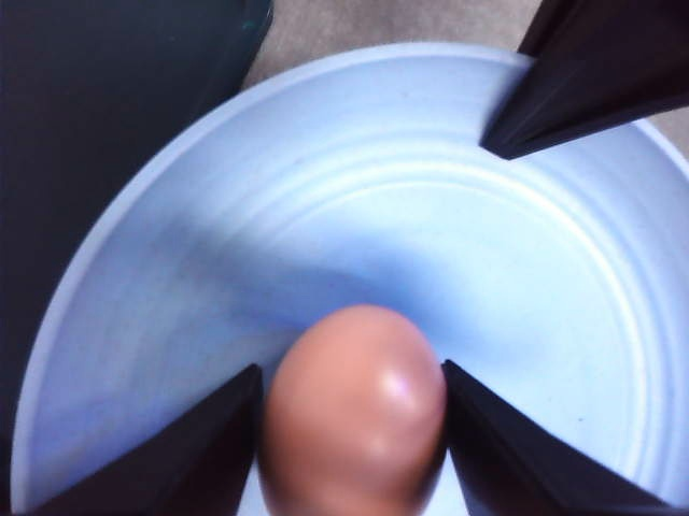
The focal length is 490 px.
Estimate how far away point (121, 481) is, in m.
0.074
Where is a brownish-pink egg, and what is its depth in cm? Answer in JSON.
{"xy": [355, 414], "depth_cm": 10.0}
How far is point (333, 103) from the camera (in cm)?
11.9
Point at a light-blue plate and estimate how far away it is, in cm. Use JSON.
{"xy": [338, 187], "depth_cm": 13.9}
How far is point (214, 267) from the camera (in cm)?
13.1
